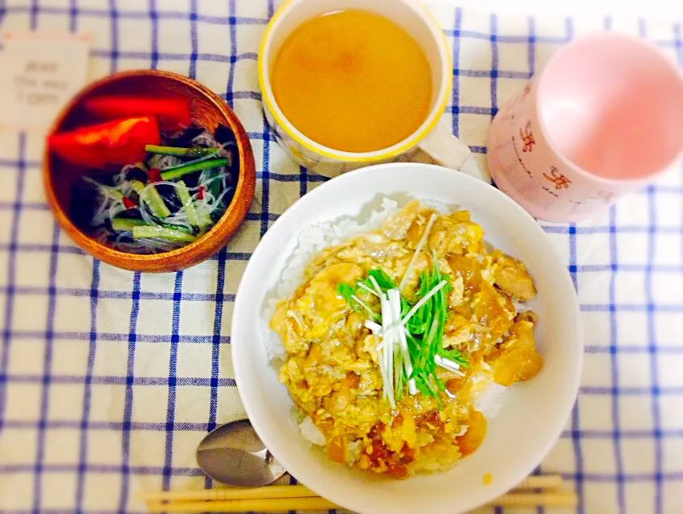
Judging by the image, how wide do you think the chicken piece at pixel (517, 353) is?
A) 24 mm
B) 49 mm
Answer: A
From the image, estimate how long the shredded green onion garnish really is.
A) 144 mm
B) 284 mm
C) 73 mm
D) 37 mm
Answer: C
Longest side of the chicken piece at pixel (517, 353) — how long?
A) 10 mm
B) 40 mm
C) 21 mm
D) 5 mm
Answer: B
